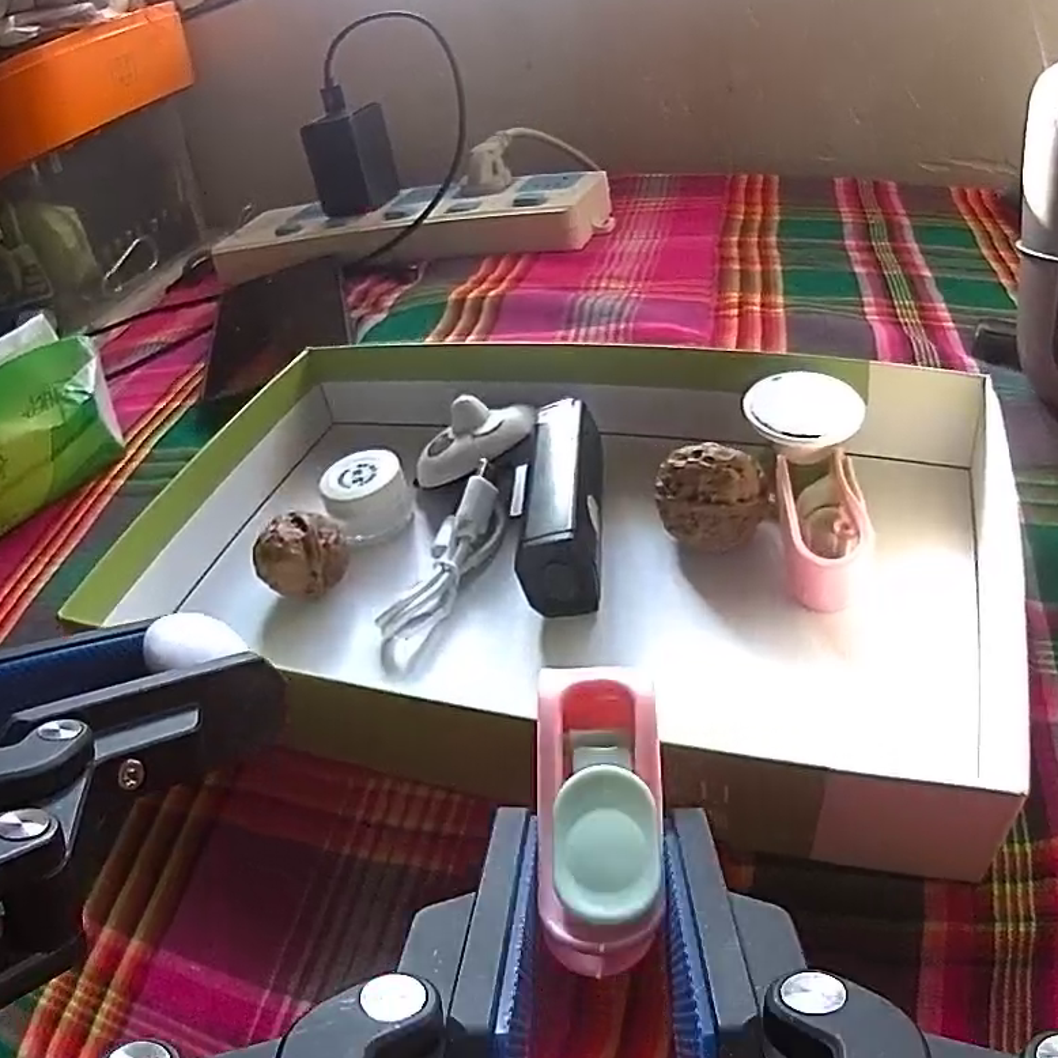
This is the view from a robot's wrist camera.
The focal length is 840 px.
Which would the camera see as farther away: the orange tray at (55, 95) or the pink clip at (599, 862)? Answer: orange tray
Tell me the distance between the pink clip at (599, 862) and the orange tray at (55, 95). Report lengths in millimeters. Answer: 585
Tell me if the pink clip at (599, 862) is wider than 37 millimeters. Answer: no
